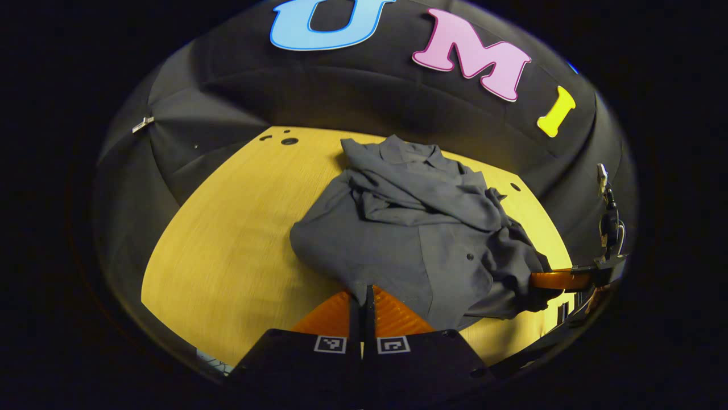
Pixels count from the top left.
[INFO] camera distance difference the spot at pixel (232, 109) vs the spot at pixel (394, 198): 12 cm
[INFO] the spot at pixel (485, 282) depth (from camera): 21 cm
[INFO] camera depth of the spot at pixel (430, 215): 30 cm
